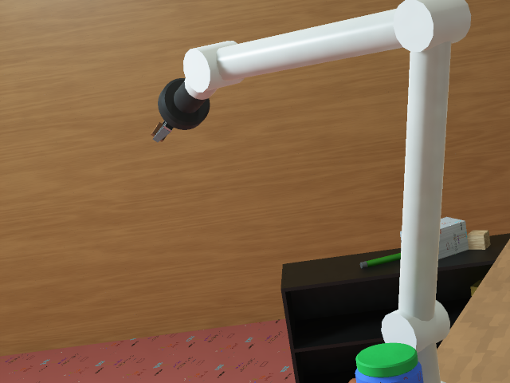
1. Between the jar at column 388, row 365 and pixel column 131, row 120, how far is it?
Just about 3.14m.
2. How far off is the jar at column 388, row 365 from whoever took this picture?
It's 1.21m away.
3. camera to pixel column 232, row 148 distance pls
Roughly 4.25m.
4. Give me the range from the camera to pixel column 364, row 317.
I'd say 2.54m.
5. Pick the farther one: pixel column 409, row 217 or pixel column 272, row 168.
Pixel column 272, row 168, it's more distant.
